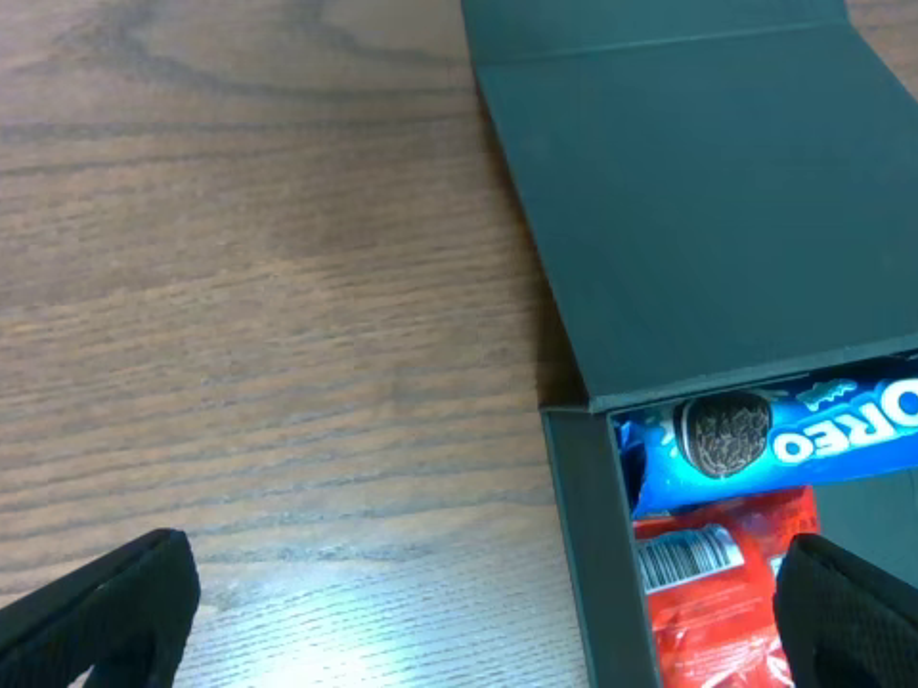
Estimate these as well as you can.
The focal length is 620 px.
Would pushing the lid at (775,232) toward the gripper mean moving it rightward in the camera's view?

No

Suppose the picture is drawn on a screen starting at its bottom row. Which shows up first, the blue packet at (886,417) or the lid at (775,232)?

The blue packet

